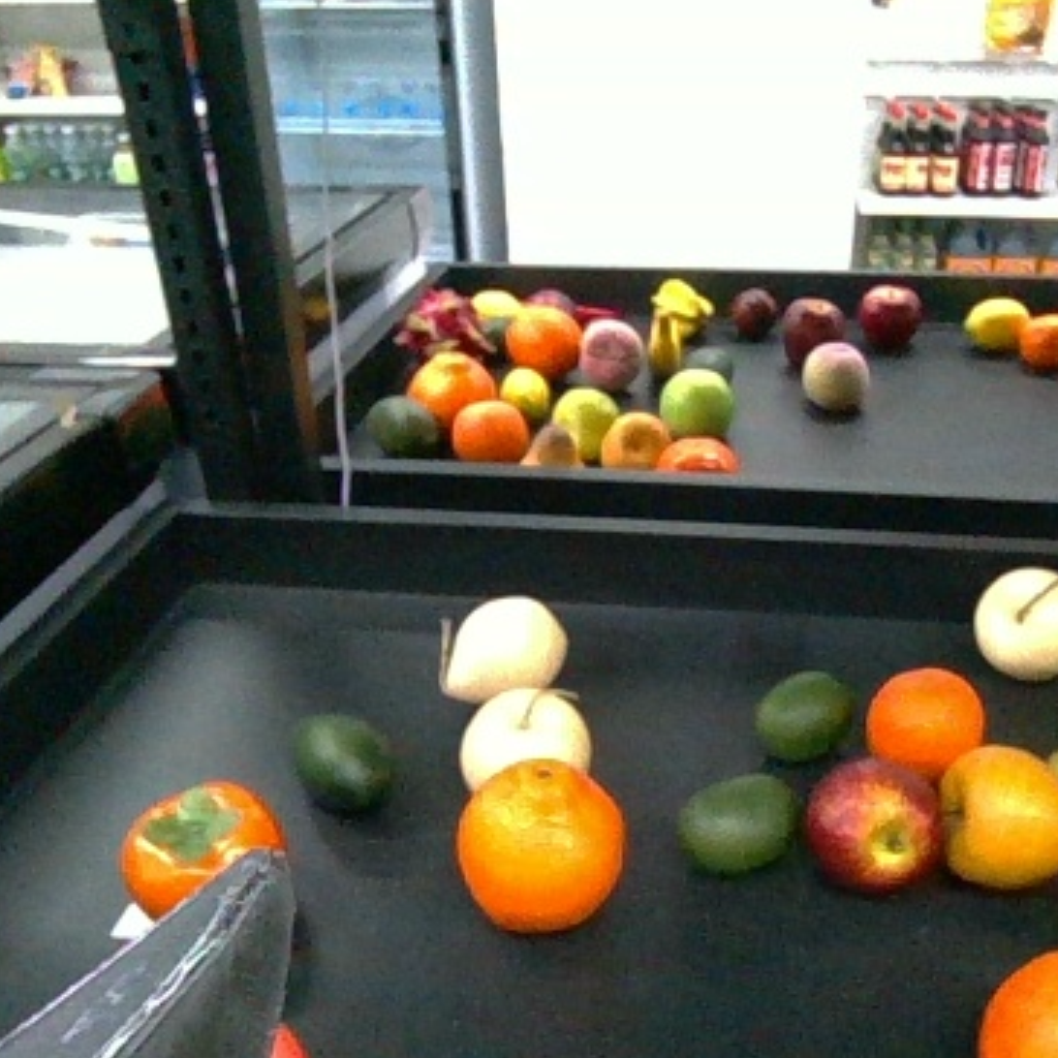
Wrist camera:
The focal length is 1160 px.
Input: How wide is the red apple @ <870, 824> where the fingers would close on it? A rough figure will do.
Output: roughly 3 inches
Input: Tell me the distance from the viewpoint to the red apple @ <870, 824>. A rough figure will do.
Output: It's roughly 27 inches from the lens.
